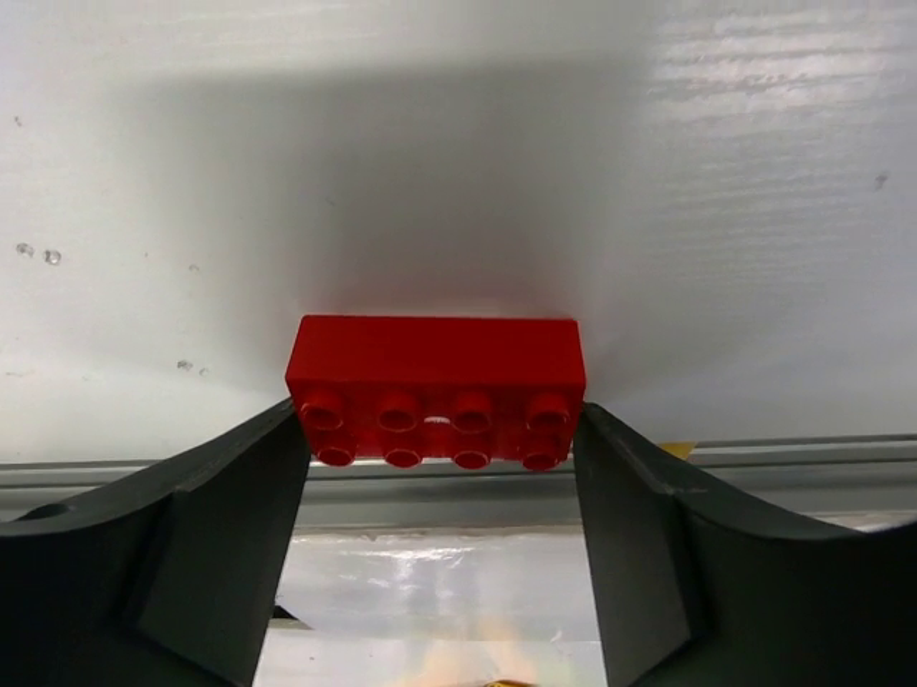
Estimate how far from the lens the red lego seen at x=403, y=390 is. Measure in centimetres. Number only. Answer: 12.2
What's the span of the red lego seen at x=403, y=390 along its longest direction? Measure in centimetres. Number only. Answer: 6.4
